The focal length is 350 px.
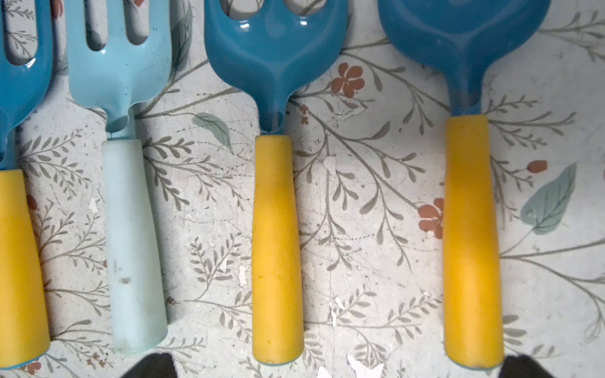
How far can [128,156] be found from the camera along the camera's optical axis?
0.640 ft

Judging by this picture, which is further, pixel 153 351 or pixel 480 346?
pixel 153 351

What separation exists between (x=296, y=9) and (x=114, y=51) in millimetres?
101

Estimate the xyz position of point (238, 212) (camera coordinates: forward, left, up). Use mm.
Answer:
(199, 33, -11)

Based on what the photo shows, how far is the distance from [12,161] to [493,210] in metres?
0.26

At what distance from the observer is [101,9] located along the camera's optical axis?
207mm

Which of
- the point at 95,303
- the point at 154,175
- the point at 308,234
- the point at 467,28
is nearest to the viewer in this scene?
the point at 467,28

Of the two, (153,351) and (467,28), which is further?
(153,351)

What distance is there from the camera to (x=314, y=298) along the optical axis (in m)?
0.19

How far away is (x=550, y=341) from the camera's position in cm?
16.2

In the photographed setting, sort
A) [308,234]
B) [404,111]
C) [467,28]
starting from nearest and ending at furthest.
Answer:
[467,28], [404,111], [308,234]

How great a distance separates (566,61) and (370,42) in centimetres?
8.9

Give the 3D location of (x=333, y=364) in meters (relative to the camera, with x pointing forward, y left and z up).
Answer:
(0.194, -0.018, -0.087)

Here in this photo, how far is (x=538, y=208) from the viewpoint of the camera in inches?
6.14

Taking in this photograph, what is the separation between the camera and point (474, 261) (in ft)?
0.48

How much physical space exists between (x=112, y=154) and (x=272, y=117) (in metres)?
0.09

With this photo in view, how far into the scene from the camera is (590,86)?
14.4cm

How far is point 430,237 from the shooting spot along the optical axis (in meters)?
0.17

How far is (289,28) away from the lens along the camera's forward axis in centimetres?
17.1

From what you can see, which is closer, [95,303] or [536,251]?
[536,251]

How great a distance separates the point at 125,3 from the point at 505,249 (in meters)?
0.23

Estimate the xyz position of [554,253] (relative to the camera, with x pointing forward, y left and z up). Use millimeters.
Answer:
(157, -119, -29)

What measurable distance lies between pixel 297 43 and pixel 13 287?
0.20 meters
